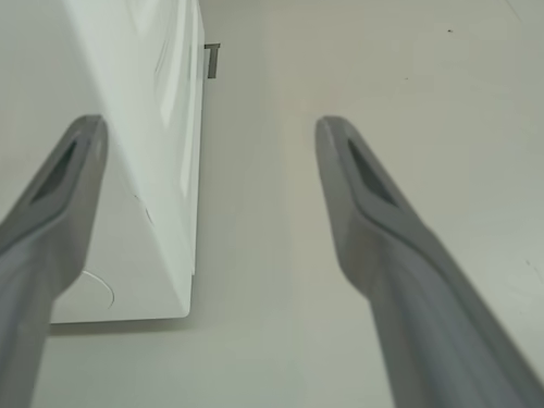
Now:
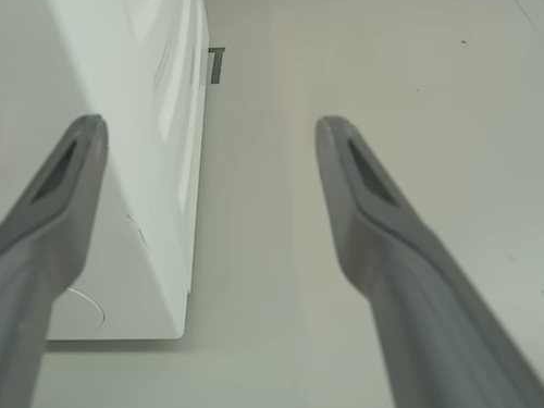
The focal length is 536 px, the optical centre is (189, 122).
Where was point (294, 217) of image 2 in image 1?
[291, 202]
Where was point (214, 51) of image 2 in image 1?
[210, 47]
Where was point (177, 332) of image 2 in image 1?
[183, 311]
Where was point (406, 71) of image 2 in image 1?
[395, 60]
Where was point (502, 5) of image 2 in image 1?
out of view
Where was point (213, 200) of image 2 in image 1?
[213, 189]
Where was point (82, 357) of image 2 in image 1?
[93, 340]
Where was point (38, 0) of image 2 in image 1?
out of view
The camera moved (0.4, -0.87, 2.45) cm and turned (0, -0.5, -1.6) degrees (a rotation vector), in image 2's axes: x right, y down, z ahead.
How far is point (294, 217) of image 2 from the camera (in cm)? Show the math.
Same point in image 1: (291, 202)
Lens distortion: small
Without the rotation = (291, 202) rotated by (0, 0.5, 1.6) degrees = (294, 205)
Disparity in y = 205 - 217 = -12 px
Pixels from centre = 205 - 122 = 83 px
Depth = (focal length * move down - pixels from centre * move ahead) / disparity = (536 * (-0.87) - 83 * 2.45) / (-12) = (-466.32 - 203.35) / (-12) = -669.67 / (-12) = 55.8 cm
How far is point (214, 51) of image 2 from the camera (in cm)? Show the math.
Same point in image 1: (210, 47)
Lens distortion: small
Without the rotation = (210, 47) rotated by (0, 0.5, 1.6) degrees = (217, 48)
Disparity in x = 217 - 214 = 3 px, too small to triangulate
Estimated depth: about 79.9 cm
